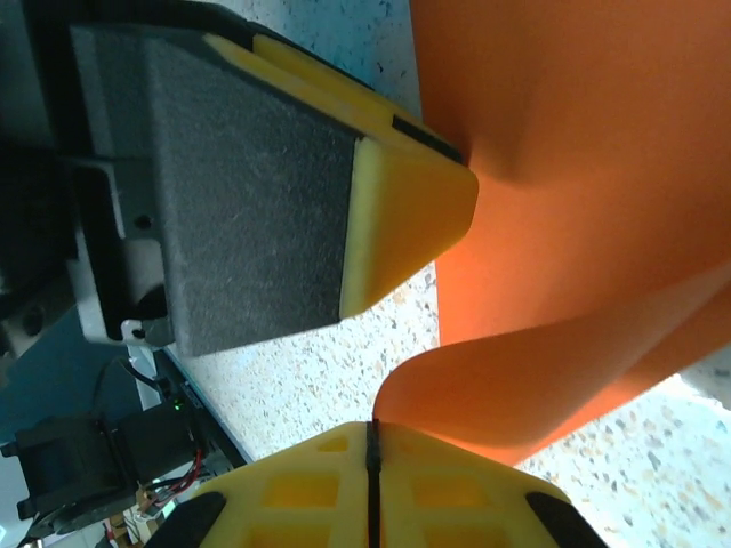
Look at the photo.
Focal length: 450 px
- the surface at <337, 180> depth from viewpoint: 7.4 centimeters
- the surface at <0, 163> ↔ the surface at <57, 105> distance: 1.3 centimeters
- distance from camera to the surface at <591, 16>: 8.7 centimeters
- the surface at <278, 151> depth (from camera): 7.1 centimeters
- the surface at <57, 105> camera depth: 7.2 centimeters
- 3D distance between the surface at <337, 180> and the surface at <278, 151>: 1.1 centimeters
